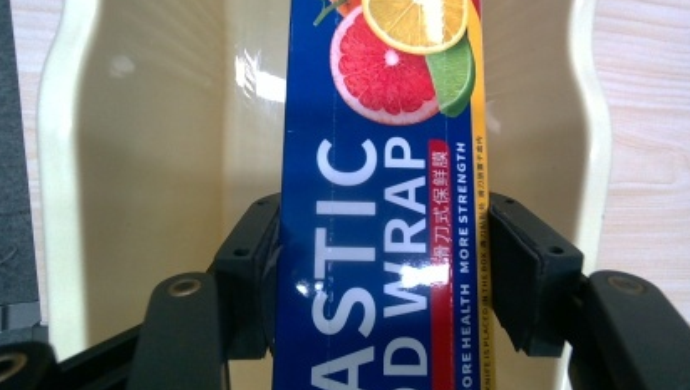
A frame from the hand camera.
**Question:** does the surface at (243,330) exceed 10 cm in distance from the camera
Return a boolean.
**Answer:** false

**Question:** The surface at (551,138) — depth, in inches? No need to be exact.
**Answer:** 5 in

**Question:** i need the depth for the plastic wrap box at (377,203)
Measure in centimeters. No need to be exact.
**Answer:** 9 cm

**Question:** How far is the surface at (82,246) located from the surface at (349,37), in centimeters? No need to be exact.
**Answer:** 9 cm

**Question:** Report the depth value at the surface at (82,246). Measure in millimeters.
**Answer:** 99 mm

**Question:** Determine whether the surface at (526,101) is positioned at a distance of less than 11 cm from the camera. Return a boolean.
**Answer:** false

